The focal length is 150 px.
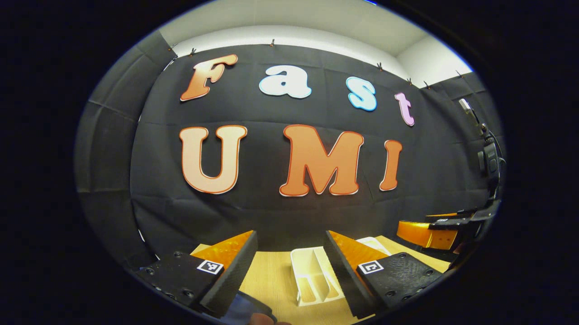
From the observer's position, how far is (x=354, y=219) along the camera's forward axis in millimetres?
589

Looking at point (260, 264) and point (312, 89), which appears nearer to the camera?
point (260, 264)

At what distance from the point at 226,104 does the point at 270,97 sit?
0.617 feet

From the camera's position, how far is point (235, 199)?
0.52 meters

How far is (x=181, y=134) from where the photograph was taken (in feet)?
1.59

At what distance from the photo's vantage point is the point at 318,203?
56.2cm

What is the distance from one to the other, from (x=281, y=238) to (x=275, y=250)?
9.5 cm

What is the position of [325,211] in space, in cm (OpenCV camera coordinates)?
(15.3, 23.2, 56.8)

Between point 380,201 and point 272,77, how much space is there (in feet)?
2.81

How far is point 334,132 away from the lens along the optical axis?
56.2 cm

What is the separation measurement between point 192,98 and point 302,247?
3.129 feet

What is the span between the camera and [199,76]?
0.49m

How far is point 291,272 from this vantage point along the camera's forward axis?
1.289 ft

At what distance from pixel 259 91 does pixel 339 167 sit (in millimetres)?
495

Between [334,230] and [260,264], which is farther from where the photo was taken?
[334,230]

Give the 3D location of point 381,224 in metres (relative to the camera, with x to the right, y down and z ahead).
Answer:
(0.515, 0.383, 0.611)

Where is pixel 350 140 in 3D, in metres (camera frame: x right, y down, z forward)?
(0.262, -0.114, 0.567)

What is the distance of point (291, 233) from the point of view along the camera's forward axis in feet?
1.83

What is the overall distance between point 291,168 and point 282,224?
0.27 meters

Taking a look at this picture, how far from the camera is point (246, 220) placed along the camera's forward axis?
1.750 feet

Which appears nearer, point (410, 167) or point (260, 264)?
point (260, 264)
